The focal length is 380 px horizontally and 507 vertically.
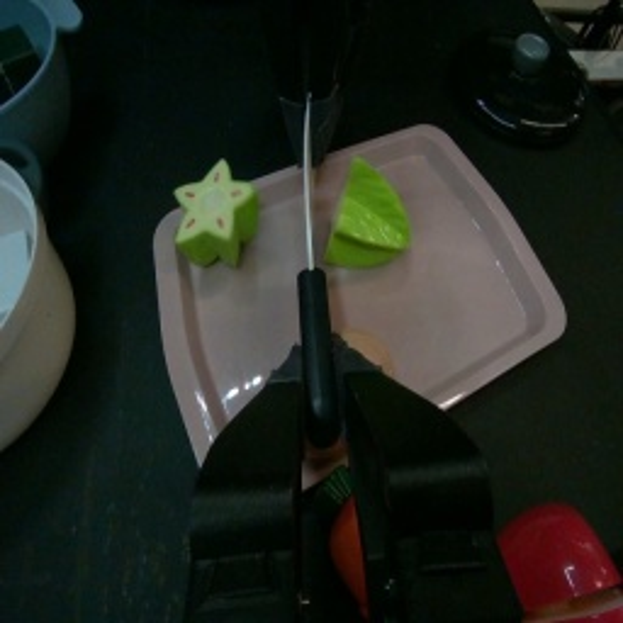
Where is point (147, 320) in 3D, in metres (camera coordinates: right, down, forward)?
(-0.097, 0.003, 0.222)

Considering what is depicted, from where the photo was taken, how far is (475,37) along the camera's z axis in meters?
0.35

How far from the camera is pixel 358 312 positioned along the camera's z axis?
0.751 ft

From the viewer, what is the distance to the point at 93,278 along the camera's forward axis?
230 mm

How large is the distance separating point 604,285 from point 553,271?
3.4cm

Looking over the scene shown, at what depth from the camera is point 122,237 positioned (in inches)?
9.63

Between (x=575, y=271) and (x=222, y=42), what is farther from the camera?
(x=222, y=42)

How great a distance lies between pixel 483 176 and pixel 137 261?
250mm

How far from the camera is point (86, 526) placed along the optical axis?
0.18 metres

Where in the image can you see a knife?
[307, 268]

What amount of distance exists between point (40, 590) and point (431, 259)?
24.4cm

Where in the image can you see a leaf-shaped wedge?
[371,215]

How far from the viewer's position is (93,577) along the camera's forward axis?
6.64 inches

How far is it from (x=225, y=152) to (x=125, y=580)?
0.21 m

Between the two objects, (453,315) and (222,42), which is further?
(222,42)

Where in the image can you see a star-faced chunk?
(215, 210)

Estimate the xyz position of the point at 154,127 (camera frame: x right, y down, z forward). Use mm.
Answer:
(-121, -107, 290)

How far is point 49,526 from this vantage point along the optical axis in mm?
176

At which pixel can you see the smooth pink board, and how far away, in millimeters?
[463, 293], 239 millimeters

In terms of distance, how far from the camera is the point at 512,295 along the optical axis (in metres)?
0.24

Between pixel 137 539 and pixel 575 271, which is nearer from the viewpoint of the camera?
pixel 137 539
